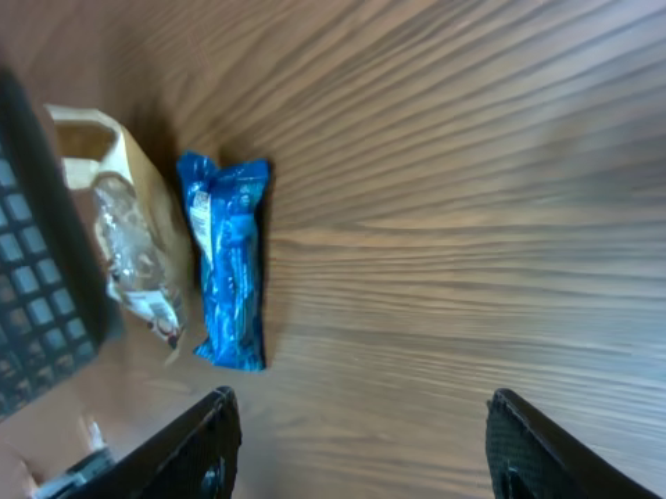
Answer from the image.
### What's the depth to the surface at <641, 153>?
163 millimetres.

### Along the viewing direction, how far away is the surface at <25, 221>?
489 millimetres.

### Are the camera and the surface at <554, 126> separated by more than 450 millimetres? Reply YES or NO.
NO.

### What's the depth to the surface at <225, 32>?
278 millimetres.

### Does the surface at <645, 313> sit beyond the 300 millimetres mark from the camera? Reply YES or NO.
NO.

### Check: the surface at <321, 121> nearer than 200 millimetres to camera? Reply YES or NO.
NO.

